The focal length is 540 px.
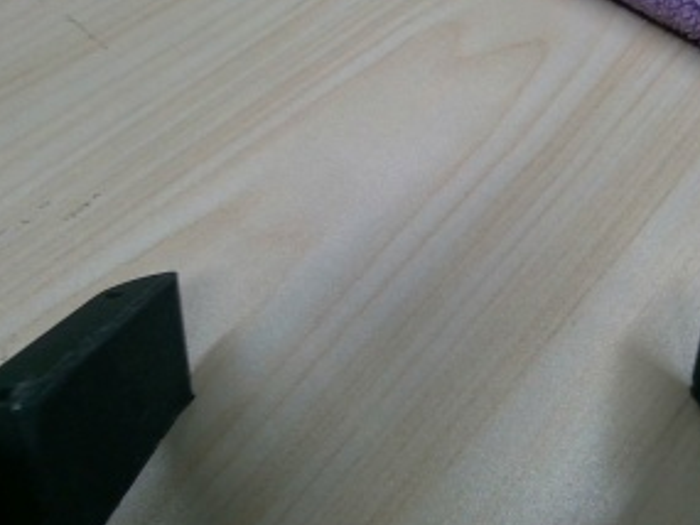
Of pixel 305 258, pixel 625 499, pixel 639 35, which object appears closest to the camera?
pixel 625 499

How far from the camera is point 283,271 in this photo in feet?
0.36

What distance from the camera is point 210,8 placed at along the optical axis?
14.8 centimetres

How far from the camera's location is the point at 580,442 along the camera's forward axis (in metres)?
0.09

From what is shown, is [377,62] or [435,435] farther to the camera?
[377,62]

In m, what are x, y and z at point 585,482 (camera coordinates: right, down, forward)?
(0.041, 0.038, 0.089)

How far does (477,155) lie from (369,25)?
0.05 metres

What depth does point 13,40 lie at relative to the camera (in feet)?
0.48

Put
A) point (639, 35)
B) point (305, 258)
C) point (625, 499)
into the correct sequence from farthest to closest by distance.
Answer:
point (639, 35)
point (305, 258)
point (625, 499)

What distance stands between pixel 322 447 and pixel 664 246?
0.08m

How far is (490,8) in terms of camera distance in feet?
0.47

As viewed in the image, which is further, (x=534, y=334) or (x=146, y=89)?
(x=146, y=89)

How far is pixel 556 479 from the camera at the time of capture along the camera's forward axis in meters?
0.09

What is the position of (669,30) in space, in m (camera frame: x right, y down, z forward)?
(0.085, -0.062, 0.134)

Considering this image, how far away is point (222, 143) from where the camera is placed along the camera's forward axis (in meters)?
0.13

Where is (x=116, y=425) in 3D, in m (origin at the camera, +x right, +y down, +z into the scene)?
(-0.030, 0.021, 0.071)

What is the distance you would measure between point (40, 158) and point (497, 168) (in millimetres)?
105

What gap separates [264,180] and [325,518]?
7.0 cm

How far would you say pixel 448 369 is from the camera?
0.10 metres

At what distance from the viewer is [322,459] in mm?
94

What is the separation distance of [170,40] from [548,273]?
11.3 cm

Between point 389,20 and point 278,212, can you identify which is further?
point 389,20

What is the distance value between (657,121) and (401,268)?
7.3 cm
